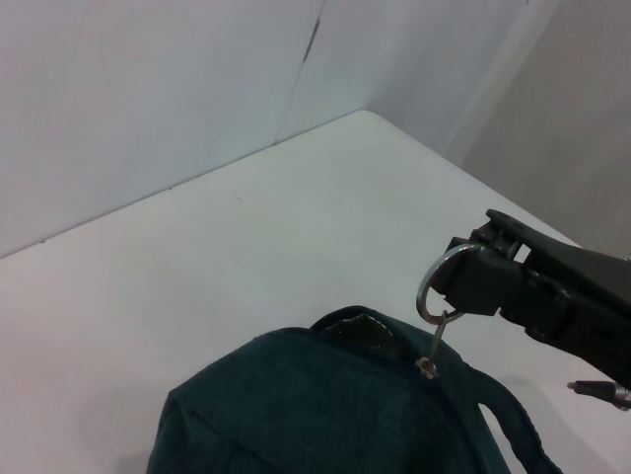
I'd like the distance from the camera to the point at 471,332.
about 56.5 centimeters
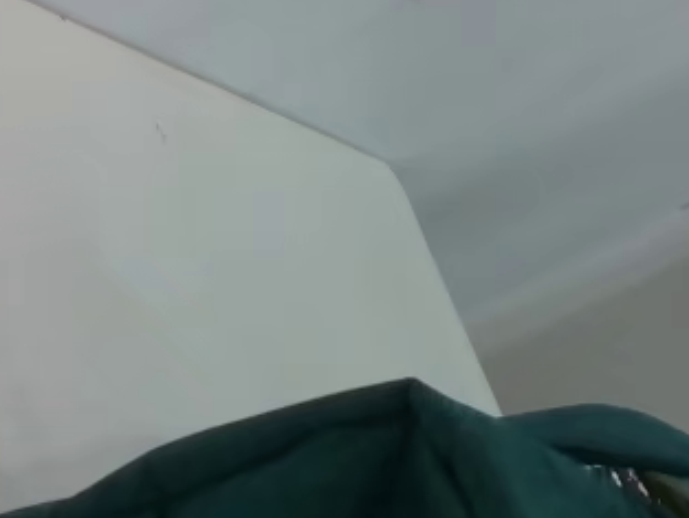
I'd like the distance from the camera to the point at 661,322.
about 157.5 centimeters
